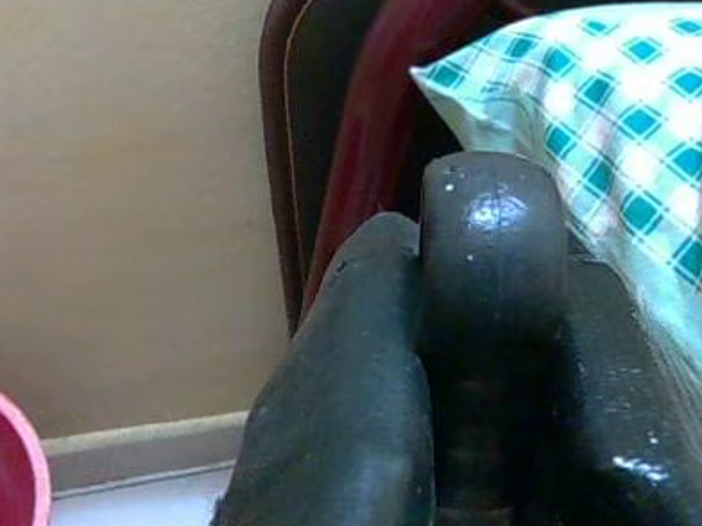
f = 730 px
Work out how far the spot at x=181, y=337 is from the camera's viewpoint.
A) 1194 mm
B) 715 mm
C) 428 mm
B
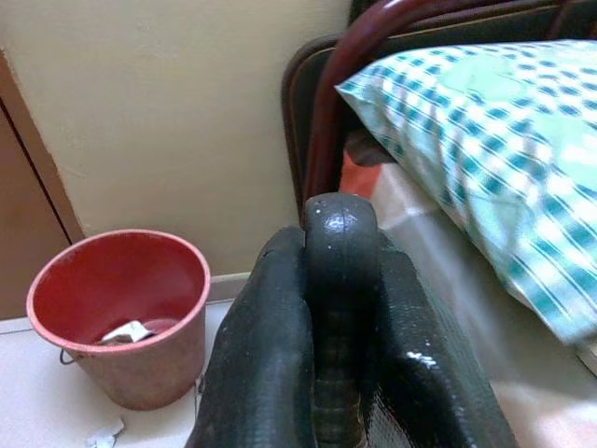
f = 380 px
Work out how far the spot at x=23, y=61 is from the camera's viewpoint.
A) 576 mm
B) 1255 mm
A
